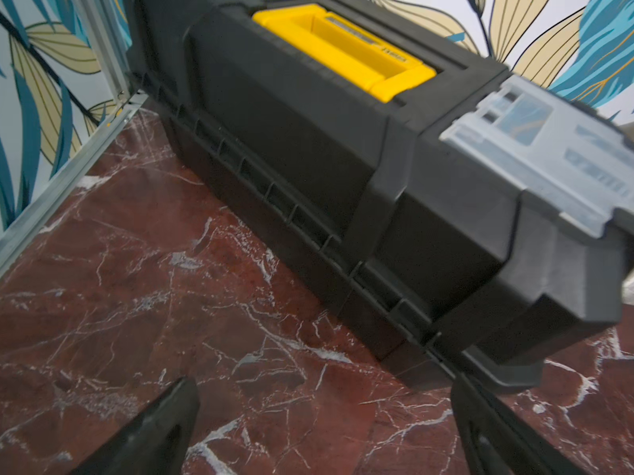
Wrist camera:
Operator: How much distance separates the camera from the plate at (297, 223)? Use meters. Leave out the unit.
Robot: not in frame
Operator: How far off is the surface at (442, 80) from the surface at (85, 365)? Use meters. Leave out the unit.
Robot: 0.33
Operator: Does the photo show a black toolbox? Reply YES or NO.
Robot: YES
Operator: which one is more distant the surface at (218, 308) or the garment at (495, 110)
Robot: not in the image
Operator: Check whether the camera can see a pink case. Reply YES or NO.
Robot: NO
